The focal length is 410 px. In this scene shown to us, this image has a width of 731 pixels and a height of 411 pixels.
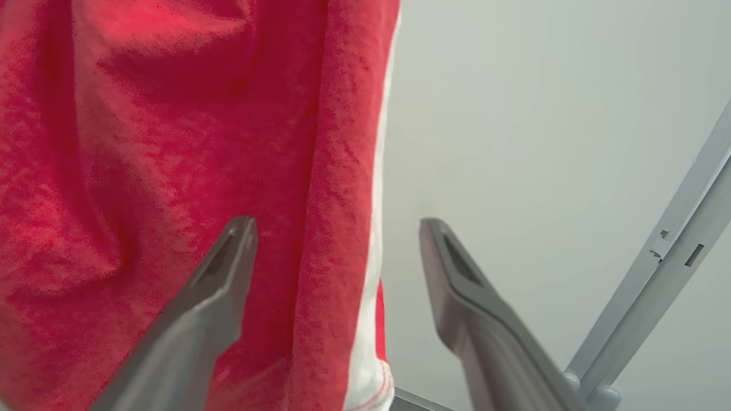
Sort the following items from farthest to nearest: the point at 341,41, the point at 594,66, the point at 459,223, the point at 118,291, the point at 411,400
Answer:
1. the point at 411,400
2. the point at 459,223
3. the point at 594,66
4. the point at 118,291
5. the point at 341,41

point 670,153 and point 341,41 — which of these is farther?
point 670,153

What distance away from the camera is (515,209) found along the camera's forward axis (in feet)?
2.064

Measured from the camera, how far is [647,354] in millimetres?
652

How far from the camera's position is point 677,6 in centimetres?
52.8

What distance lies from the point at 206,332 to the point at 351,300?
0.149 ft

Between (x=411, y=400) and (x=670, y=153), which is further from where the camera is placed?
(x=411, y=400)

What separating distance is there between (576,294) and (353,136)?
646 mm

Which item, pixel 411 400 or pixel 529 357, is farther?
pixel 411 400

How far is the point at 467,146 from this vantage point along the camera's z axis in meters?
0.616

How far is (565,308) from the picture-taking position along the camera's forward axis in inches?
25.77

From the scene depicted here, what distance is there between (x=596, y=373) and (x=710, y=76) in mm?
453

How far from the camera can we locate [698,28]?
1.743 ft

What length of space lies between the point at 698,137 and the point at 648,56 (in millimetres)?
126

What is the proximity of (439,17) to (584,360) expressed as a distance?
0.569 m

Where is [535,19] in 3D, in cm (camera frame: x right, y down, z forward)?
(21.6, -23.8, 55.5)

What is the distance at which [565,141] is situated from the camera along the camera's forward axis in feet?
1.947

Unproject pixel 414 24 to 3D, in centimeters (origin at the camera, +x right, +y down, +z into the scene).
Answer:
(6.5, -24.6, 57.6)

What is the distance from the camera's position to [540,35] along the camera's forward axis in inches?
22.06

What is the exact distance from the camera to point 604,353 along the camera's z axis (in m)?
0.663

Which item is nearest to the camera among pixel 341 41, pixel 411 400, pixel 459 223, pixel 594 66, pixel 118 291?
pixel 341 41

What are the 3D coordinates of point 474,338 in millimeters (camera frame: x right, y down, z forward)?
(20, 24, 75)

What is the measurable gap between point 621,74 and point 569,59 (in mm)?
67
